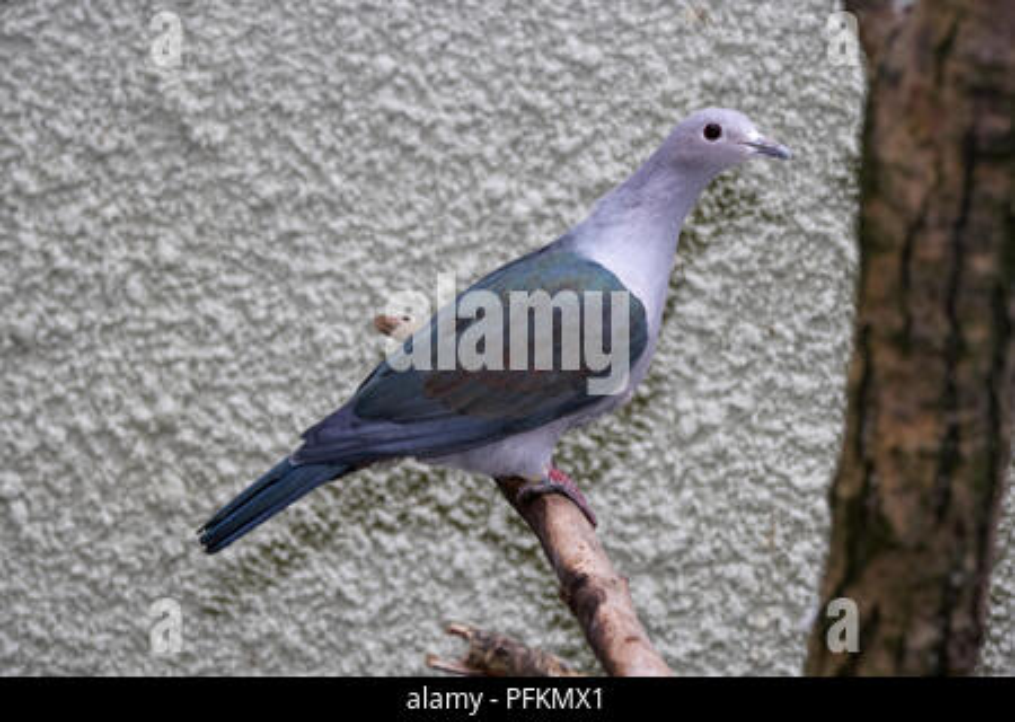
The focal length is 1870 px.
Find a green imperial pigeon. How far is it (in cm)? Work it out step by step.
Position in the image: (515, 348)
Endpoints: (208, 551), (781, 145)
Size in pixels = √((781 - 208)² + (551 - 145)²) = 702 px
Real size ≈ 42.0 cm
Distance = focal length · real size / size in pixels = 1870 · 42.0 / 702 = 111.9 cm
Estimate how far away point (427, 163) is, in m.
1.358
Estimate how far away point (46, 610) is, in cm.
138.5
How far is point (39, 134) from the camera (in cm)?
137.5
